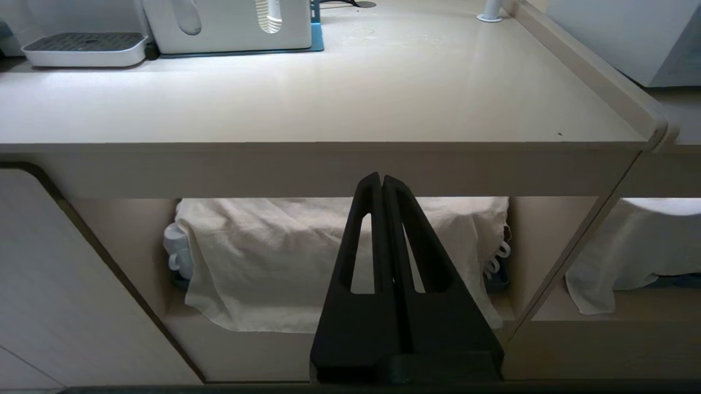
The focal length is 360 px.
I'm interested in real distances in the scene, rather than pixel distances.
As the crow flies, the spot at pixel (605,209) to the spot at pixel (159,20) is 79.2 cm.
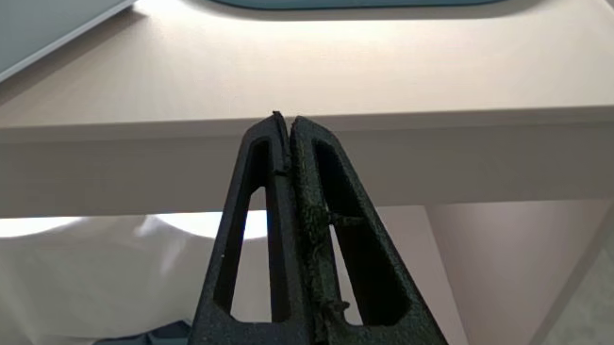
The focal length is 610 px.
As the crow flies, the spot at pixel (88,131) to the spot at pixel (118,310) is 37.8 cm.
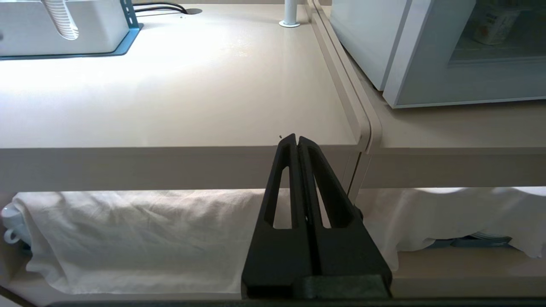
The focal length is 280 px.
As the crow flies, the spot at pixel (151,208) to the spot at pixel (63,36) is 41.0 cm.
